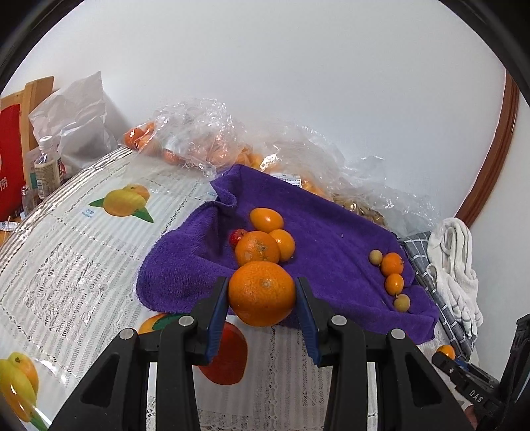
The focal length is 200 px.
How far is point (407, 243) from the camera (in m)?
0.360
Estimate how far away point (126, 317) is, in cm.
11.6
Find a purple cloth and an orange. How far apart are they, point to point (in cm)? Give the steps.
Purple cloth: pixel (335, 241), depth ≈ 30.1 cm
Orange: pixel (262, 292), depth ≈ 10.2 cm
Difference in the image plane ≈ 11.5 cm
Depth difference = 30.1 - 10.2 = 19.9 cm
Straight-line distance = √(difference in the image plane² + depth difference²) = √(11.5² + 19.9²) = 23.0 cm
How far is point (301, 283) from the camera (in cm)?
10.7
